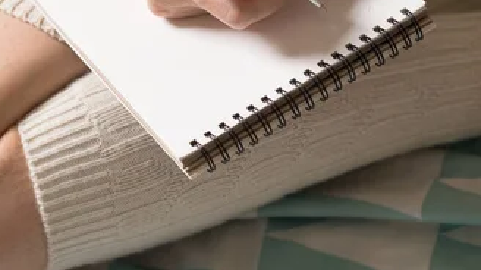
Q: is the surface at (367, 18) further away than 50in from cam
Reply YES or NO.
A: NO
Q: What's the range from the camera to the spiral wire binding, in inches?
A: 31.7
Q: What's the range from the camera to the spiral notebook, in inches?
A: 32.7
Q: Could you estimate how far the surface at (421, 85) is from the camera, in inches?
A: 37.1
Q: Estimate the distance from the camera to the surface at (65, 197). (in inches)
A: 35.4
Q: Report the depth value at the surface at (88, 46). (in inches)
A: 33.6
